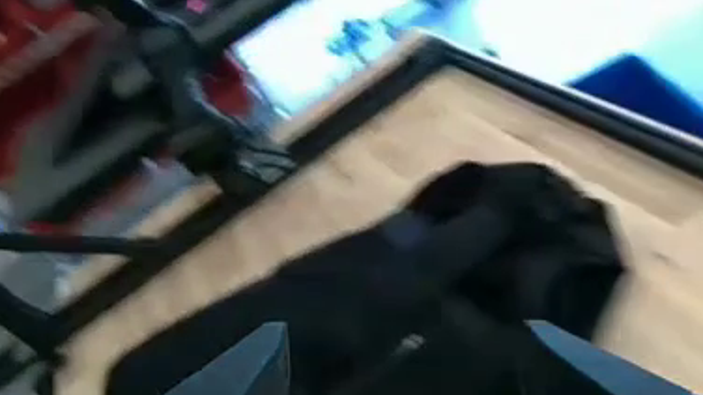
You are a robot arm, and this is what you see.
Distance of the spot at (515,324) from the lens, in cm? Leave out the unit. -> 46.3
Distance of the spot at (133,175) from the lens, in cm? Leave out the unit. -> 107.0
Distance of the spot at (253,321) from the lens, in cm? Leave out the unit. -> 57.3
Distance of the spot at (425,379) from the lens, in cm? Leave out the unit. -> 46.1
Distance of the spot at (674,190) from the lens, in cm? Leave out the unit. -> 56.0
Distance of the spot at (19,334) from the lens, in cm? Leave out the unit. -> 81.3
